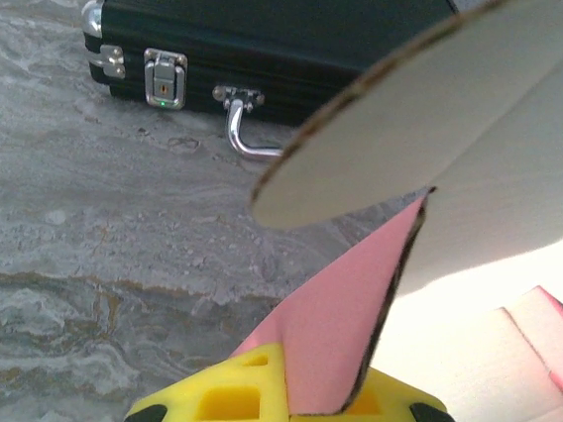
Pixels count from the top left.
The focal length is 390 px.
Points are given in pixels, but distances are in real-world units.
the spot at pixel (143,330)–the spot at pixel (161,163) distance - 11.2 cm
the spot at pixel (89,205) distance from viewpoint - 22.5 cm
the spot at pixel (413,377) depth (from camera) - 17.8 cm
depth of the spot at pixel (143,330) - 19.0 cm
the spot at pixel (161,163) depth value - 25.6 cm
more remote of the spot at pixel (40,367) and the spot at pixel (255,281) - the spot at pixel (255,281)
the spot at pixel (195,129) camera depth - 28.2 cm
